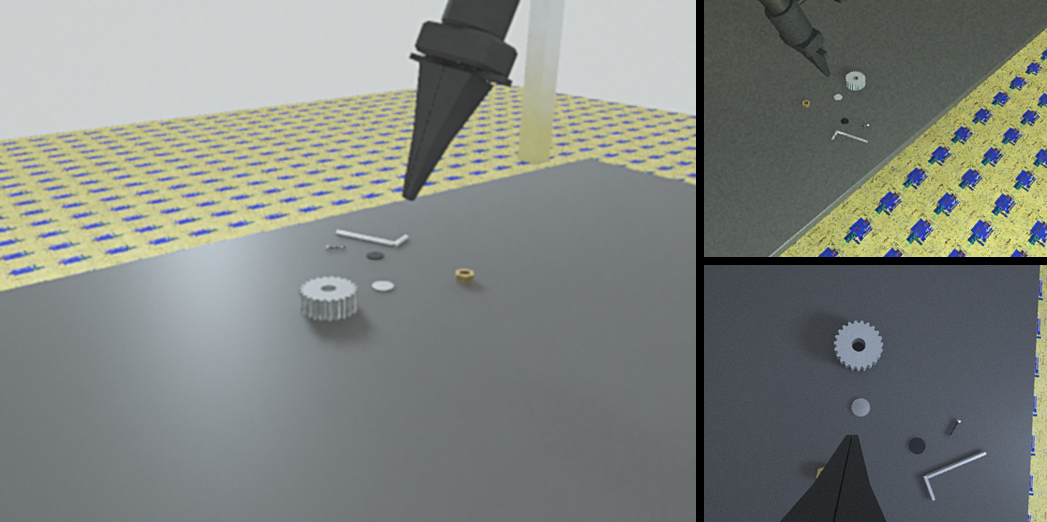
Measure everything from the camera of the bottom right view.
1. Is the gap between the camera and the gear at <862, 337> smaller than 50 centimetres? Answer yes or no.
Yes
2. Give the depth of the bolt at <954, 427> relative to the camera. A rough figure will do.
27 centimetres
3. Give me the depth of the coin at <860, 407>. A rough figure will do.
26 centimetres
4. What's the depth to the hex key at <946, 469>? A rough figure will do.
27 centimetres
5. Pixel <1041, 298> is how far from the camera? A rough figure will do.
107 centimetres
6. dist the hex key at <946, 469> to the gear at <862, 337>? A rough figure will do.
17 centimetres
